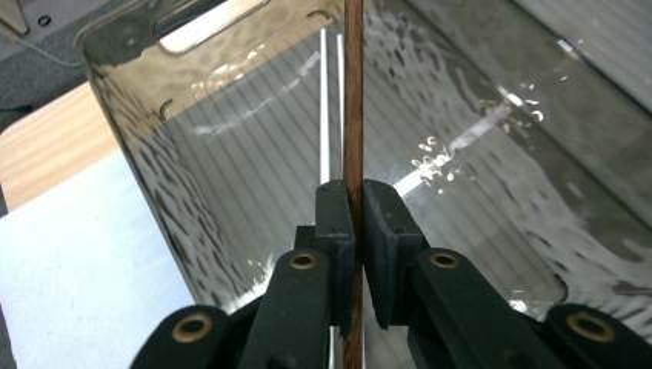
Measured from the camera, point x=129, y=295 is 21cm away.
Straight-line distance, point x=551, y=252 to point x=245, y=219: 18cm.
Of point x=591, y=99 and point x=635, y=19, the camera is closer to point x=591, y=99.
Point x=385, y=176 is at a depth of 21cm.
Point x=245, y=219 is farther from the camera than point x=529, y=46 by 5cm.
